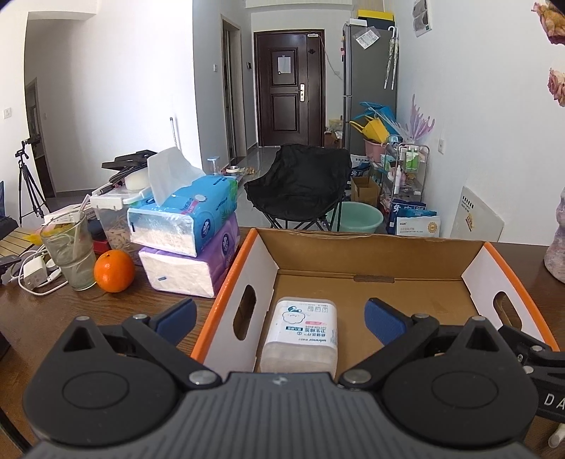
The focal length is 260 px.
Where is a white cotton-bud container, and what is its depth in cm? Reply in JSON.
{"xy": [302, 335], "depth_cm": 21.3}
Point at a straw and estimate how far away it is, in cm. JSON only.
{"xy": [76, 235], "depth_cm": 29.6}
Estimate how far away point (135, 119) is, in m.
2.272
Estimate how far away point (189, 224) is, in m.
0.266
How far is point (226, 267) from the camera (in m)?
0.348
